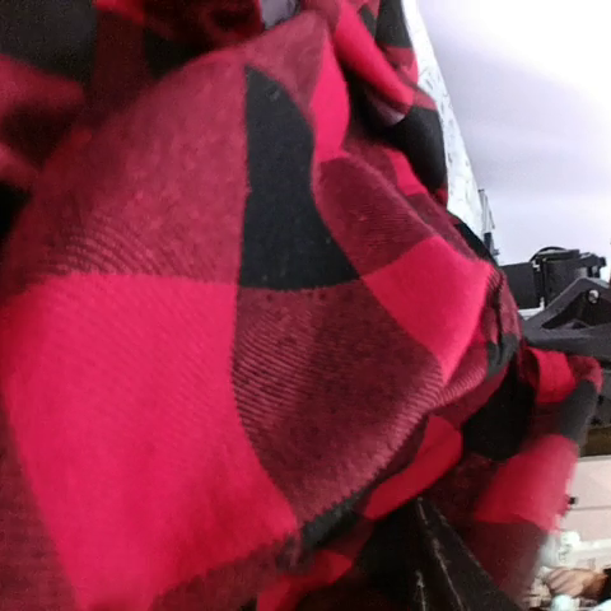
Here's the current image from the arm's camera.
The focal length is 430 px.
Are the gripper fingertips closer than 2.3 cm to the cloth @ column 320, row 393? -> No
